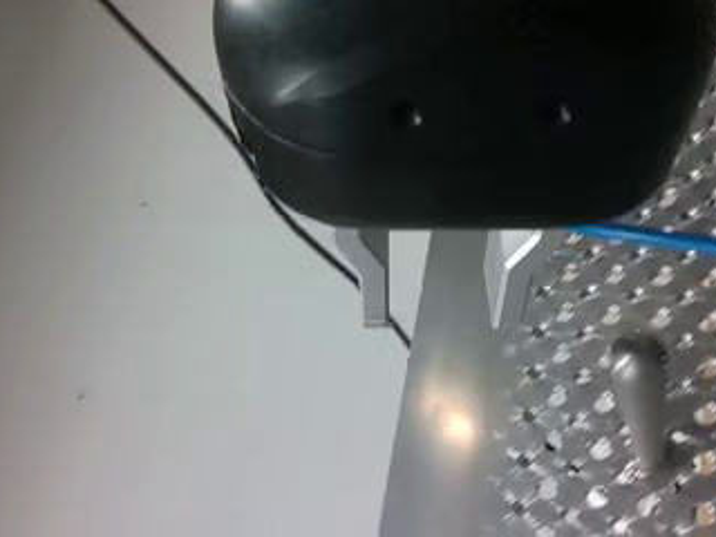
Query: How far from the camera would you say the spot at (10, 72) is? No need to be exact.
Result: The camera is 1.8 metres from the spot at (10, 72).
Query: What's nearer the camera in this picture, the spot at (79, 184) or the spot at (564, 385)?
Result: Going with the spot at (564, 385).
Query: Could you estimate how far the spot at (191, 415) is from the camera? No need to be exact.
Result: The depth is 1.2 metres.
Query: Does the spot at (130, 345) appear closer to the camera than the spot at (658, 406) in this picture? Answer yes or no.
Result: No.
Query: How far is the spot at (191, 415) away from the spot at (130, 345)? No need to be exact.
Result: Estimated: 0.2 metres.
Query: Camera distance of the spot at (144, 189)? No need to be exact.
Result: It's about 1.4 metres away.
Query: The spot at (10, 72) is how far from the spot at (658, 406)? No need to be exact.
Result: 2.0 metres
Query: Measure how far the spot at (144, 189) and the spot at (79, 184) are from each other. No need to be exact.
Result: Just about 0.2 metres.
